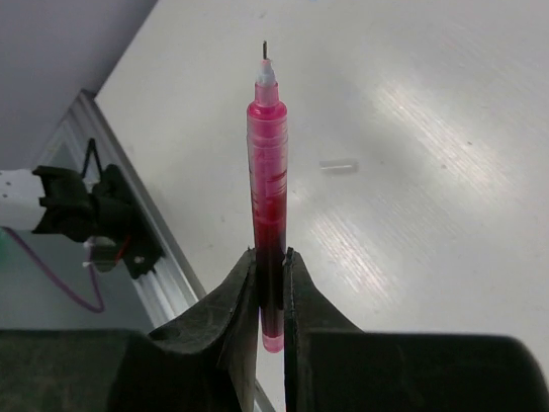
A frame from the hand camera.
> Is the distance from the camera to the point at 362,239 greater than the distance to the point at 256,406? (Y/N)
Y
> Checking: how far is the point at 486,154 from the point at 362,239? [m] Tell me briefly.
Roughly 0.146 meters in a straight line.
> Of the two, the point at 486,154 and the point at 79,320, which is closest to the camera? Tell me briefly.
The point at 486,154, I think.
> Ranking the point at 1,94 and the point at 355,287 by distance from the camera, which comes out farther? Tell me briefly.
I'd go with the point at 1,94.
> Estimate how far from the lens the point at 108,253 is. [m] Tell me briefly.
About 0.615 meters.
